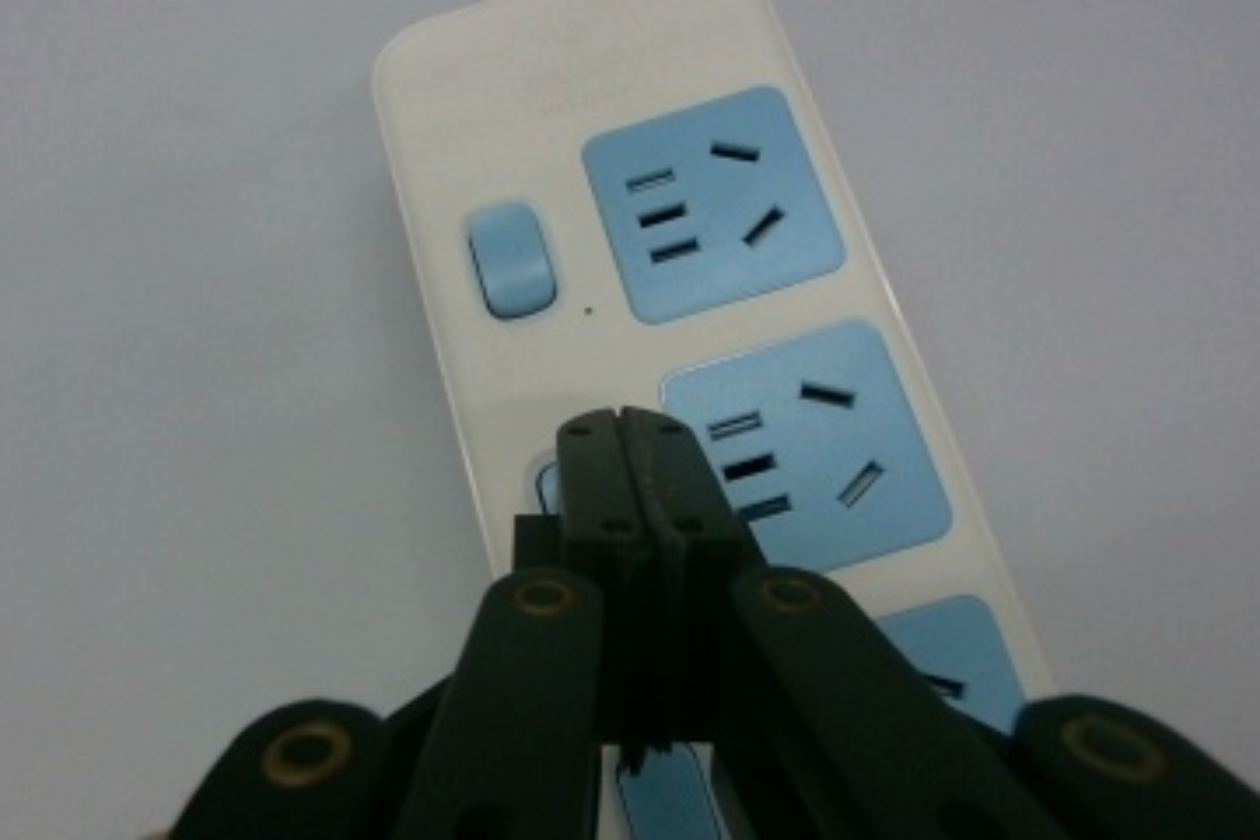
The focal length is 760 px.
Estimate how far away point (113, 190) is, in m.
0.17
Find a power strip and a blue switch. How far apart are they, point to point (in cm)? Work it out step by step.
Power strip: at (652, 274), depth: about 11.8 cm
Blue switch: at (509, 243), depth: about 12.1 cm
Difference across the image: about 2.3 cm
Depth difference = 12.1 - 11.8 = 0.3 cm
Distance = sqrt(difference across the image^2 + depth difference^2) = sqrt(2.3^2 + 0.3^2) = 2.3 cm
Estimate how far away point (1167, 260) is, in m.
0.14
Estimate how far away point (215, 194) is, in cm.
16.5
